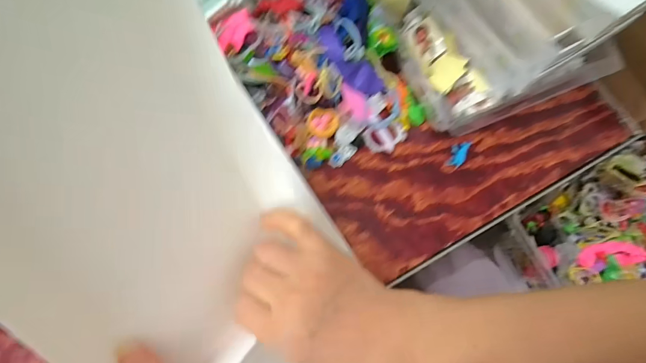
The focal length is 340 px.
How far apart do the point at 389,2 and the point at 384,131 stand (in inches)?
5.79

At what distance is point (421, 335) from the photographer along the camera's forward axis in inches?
8.47

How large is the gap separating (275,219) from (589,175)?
643 mm

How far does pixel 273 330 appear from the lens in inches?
8.33

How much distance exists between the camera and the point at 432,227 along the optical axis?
0.36m

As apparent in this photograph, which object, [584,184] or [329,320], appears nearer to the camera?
[329,320]

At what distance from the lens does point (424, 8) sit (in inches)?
14.83

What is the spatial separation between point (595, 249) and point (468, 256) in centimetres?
32.3

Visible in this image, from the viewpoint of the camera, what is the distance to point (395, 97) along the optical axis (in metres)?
0.39

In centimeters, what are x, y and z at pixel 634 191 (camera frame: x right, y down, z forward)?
(54.0, 1.7, 59.2)

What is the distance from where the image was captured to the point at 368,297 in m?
0.22

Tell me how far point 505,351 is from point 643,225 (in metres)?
0.58

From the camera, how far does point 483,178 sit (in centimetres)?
37.4

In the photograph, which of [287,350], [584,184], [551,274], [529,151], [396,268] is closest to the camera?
[287,350]

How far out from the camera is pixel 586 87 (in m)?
0.41

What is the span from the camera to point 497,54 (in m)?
0.30

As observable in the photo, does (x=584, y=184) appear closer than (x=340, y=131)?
No

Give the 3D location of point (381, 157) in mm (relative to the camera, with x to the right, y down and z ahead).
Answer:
(64, -26, 377)

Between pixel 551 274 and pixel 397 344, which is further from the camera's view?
pixel 551 274

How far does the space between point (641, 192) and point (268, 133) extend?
2.161ft

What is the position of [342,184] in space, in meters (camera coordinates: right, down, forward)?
(0.021, 0.003, 0.369)

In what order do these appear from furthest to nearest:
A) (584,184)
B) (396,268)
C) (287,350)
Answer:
(584,184)
(396,268)
(287,350)

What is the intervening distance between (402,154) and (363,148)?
44mm
